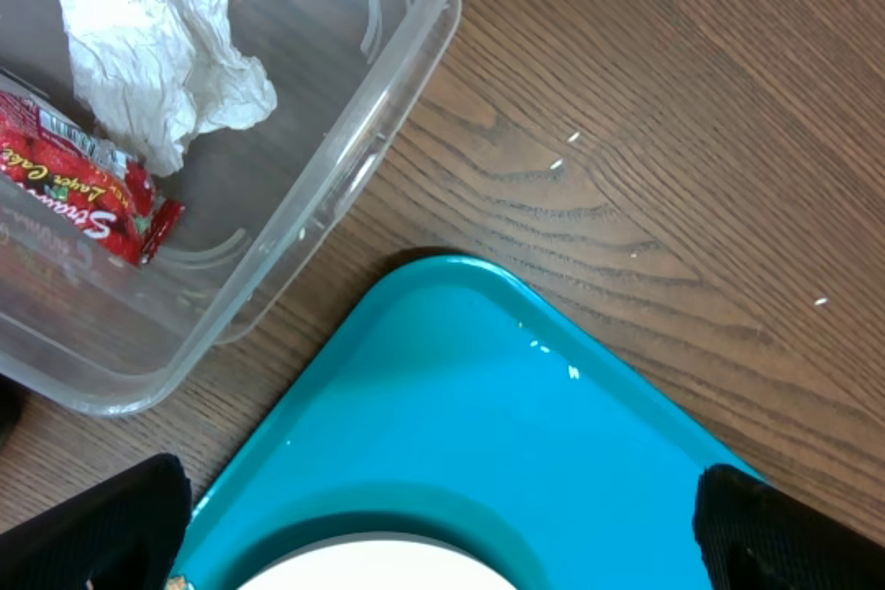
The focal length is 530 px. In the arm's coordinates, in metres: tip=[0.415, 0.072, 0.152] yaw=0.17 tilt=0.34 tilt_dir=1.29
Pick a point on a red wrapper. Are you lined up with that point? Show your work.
Red wrapper: pixel (69, 166)
Going straight down, the gripper lands at: (390, 321)
Error right in the picture ≈ -0.117 m
Error up in the picture ≈ 0.066 m
Picture right, in the arm's axes = (cos(yaw), sin(yaw)) = (cos(0.17), sin(0.17)) = (0.986, 0.169)
Picture up, in the arm's axes = (-sin(yaw), cos(yaw)) = (-0.169, 0.986)
Move = error right * picture right + error up * picture up = -0.117 * (0.986, 0.169) + 0.066 * (-0.169, 0.986) = (-0.127, 0.045) m
Target = tip + move = (0.415, 0.072) + (-0.127, 0.045) = (0.288, 0.117) m
Length of the move = sqrt((-0.127)^2 + 0.045^2) = 0.135 m
Lined up (within 0.02 m)? 0.135 >= 0.02, so no
